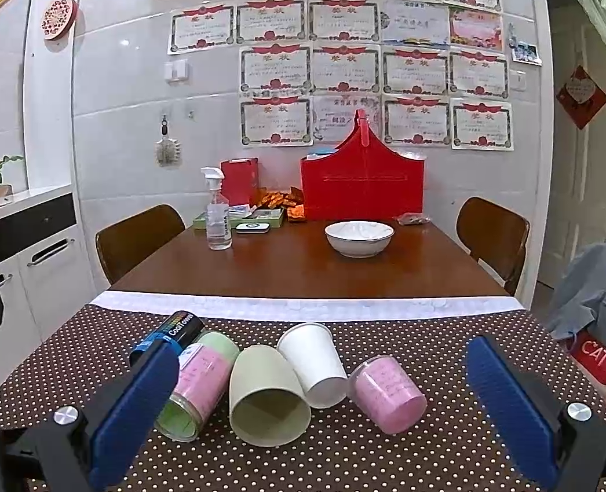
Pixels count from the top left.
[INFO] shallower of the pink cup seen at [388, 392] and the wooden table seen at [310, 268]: the pink cup
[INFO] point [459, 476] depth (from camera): 262 millimeters
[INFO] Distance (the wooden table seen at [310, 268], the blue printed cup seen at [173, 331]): 403 millimeters
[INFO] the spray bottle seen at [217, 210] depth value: 921 millimeters
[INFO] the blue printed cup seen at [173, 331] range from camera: 429 millimeters
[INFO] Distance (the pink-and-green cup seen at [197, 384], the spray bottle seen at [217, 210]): 639 millimeters
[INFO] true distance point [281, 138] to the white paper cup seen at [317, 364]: 1093 millimeters
